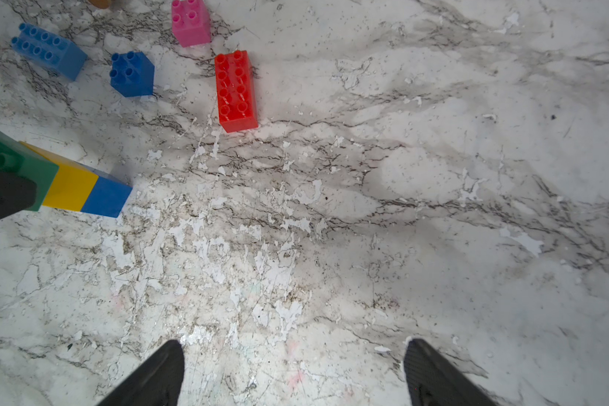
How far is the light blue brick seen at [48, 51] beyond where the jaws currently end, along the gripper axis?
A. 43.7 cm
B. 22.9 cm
B.
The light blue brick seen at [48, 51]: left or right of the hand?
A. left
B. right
A.
